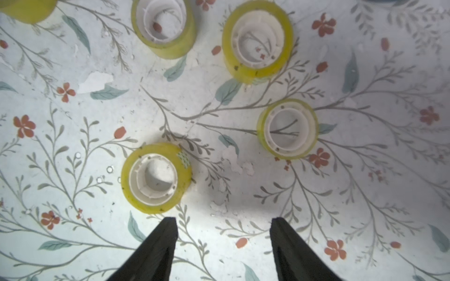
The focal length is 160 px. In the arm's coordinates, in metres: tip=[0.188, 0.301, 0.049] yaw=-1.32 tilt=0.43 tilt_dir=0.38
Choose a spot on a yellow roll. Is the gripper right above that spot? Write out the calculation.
Yellow roll: at (153, 199)
Spot straight below the gripper: (226, 200)
Error right in the picture: about -0.054 m
Error up in the picture: about 0.006 m
Picture right, in the arm's axes = (cos(yaw), sin(yaw)) = (cos(-1.32), sin(-1.32)) = (0.248, -0.969)
Picture up, in the arm's axes = (-sin(yaw), cos(yaw)) = (0.969, 0.248)
Move = error right * picture right + error up * picture up = -0.054 * (0.248, -0.969) + 0.006 * (0.969, 0.248) = (-0.008, 0.054) m
New position = tip + move = (0.188, 0.301) + (-0.008, 0.054) = (0.180, 0.355) m
Distance to move = sqrt((-0.008)^2 + 0.054^2) = 0.055 m
Lined up (within 0.02 m)? 0.055 >= 0.02, so no
